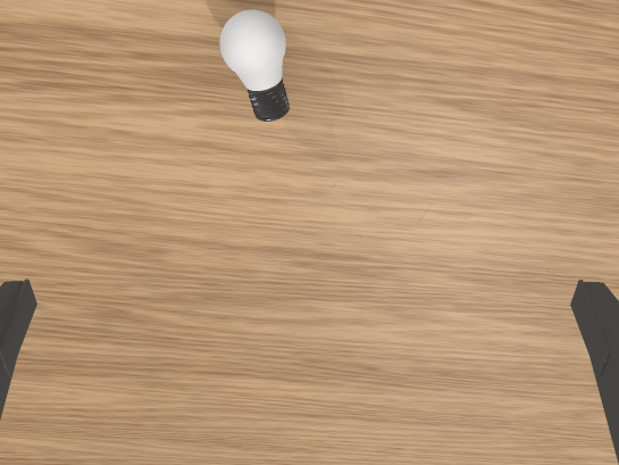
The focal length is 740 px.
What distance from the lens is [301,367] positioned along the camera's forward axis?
13.62 inches

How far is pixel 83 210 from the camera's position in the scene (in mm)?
275

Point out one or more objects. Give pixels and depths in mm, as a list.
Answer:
- bulb [258,60]: 215 mm

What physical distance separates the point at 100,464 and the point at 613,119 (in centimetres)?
30.5

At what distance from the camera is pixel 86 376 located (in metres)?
0.343

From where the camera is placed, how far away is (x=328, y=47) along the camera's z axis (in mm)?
235

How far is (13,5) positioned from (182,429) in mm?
231

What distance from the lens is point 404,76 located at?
243 millimetres

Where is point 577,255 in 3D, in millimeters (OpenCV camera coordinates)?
(110, 9, 304)

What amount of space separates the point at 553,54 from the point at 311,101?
3.17 inches

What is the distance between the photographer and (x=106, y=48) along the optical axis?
0.231 metres

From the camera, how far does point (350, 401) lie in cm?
36.6

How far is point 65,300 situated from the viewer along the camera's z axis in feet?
1.010

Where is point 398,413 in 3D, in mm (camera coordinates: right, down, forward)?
(45, 92, 375)
